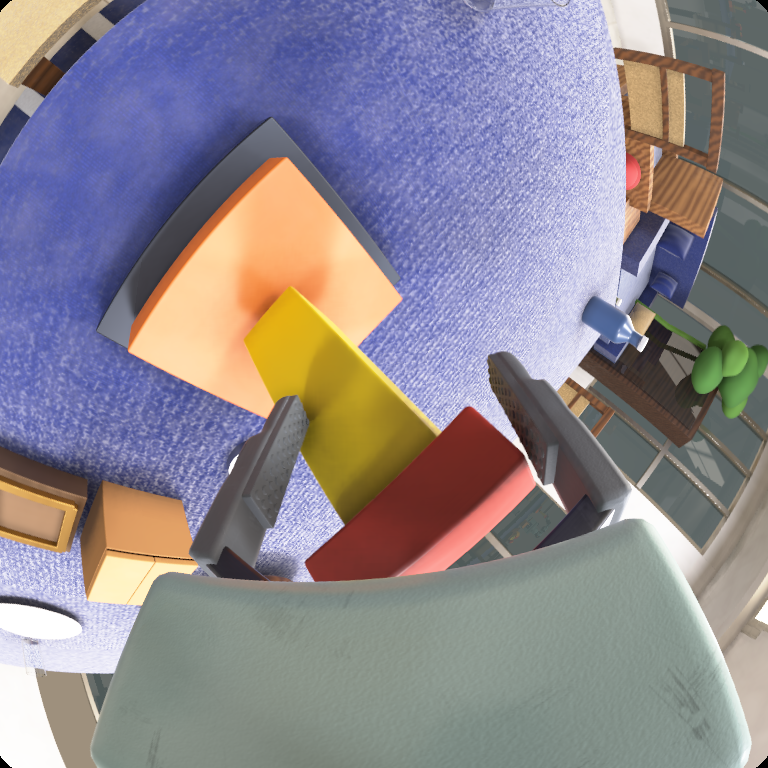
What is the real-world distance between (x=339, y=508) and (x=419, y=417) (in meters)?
0.047

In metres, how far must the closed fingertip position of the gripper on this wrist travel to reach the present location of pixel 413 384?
0.413

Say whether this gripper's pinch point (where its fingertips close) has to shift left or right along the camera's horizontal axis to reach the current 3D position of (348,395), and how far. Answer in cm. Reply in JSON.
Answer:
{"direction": "left", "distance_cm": 1.9}

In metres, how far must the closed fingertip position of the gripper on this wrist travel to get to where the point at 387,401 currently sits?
0.009

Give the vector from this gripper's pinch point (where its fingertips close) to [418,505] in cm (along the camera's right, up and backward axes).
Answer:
(0.6, -3.3, 4.5)

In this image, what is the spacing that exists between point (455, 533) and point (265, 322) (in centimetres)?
16.9

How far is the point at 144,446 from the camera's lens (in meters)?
0.308

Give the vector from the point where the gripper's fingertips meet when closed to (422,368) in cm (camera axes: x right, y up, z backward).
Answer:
(6.0, 2.9, -39.8)

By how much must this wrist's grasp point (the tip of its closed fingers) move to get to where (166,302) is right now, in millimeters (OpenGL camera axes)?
(-148, 57, -40)

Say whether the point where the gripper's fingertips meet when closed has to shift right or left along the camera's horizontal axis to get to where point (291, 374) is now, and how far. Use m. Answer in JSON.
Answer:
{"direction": "left", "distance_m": 0.052}

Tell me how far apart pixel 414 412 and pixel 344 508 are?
0.152 feet

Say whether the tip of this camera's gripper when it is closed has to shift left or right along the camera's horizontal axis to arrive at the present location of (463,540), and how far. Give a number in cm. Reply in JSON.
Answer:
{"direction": "right", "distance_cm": 2.6}

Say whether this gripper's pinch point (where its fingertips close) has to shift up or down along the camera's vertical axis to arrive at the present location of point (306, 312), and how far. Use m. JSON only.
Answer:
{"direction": "up", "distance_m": 0.044}

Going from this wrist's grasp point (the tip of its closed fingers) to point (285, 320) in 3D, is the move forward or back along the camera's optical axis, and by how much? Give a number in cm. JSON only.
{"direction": "forward", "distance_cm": 5.1}

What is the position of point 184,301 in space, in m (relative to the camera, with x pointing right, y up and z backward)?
(-0.134, 0.055, -0.183)

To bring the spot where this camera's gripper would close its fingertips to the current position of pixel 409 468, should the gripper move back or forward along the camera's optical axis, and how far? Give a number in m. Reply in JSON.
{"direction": "back", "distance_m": 0.039}

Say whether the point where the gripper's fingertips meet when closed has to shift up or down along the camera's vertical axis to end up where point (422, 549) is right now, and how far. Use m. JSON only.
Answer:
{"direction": "down", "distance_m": 0.045}

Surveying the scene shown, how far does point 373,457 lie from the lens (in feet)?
0.396

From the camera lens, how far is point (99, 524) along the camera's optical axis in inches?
10.02

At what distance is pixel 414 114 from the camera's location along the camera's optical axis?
0.845 ft
